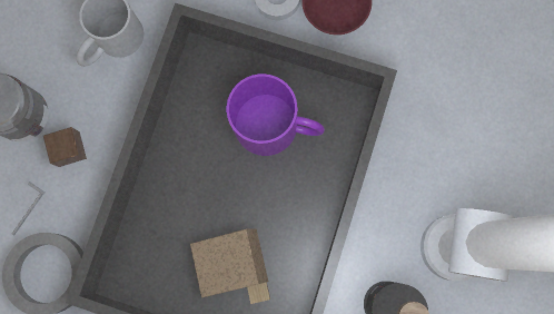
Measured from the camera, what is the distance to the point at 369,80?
0.95 meters

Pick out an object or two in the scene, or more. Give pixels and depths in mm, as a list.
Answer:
- jar [7,107]: 897 mm

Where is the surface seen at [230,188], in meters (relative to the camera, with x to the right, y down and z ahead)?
(-0.062, 0.042, 0.972)

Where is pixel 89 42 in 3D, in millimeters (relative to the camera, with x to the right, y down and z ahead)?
(-243, -148, 935)

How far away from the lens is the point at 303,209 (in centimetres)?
96.5

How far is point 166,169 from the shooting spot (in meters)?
0.98

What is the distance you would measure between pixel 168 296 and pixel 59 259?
0.507 ft

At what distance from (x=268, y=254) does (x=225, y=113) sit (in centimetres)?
19.9

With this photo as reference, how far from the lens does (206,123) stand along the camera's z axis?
986 mm

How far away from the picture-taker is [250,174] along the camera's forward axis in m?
0.97

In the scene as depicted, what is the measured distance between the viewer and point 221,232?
3.164 ft

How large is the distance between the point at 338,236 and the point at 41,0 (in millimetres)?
535

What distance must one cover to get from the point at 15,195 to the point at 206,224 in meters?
0.26

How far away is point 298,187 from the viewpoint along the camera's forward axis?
3.182ft

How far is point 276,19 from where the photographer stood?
1.00m
